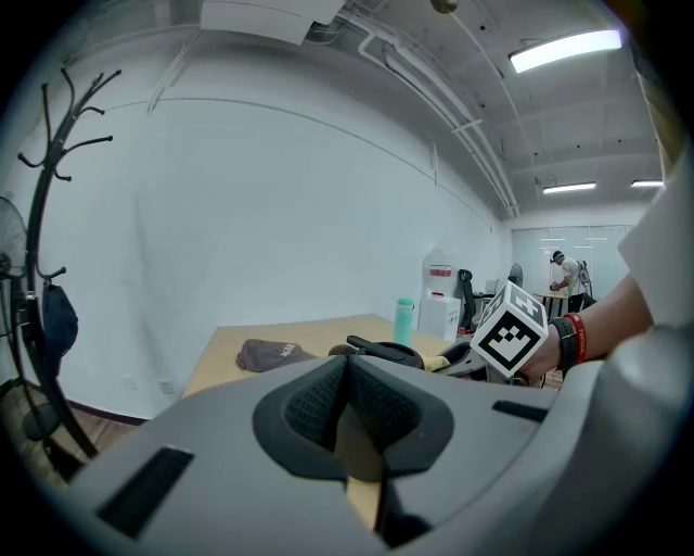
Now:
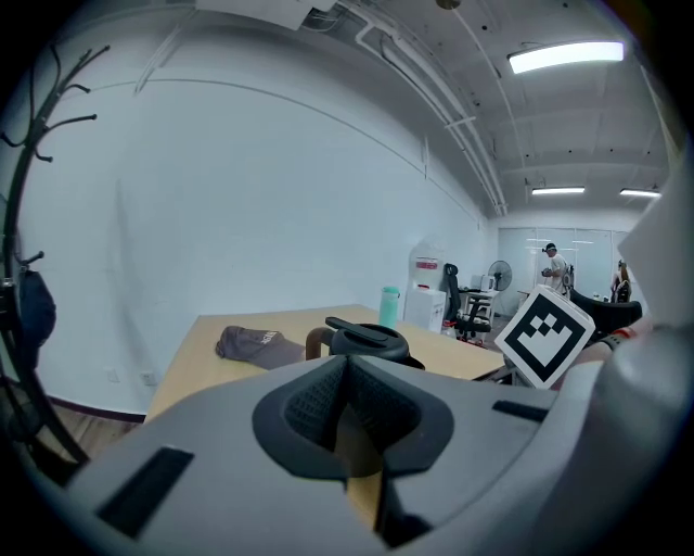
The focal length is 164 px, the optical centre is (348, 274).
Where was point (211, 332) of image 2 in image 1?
[232, 344]
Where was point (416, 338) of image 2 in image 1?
[430, 348]
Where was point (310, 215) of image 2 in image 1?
[324, 228]
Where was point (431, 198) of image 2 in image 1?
[441, 204]
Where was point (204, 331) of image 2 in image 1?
[224, 343]
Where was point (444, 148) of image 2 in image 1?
[452, 152]
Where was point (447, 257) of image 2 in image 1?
[461, 263]
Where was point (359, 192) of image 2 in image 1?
[370, 203]
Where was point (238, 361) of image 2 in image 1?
[258, 372]
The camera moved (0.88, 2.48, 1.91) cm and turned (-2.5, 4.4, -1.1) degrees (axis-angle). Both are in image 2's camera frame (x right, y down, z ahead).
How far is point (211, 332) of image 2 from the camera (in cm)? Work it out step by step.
Match in image 1: (232, 344)
Lens distortion: too large to triangulate
Depth by eye ≈ 55.2 cm
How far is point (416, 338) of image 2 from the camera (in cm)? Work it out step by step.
Match in image 1: (430, 348)
Lens distortion: too large to triangulate
Depth by eye ≈ 65.0 cm
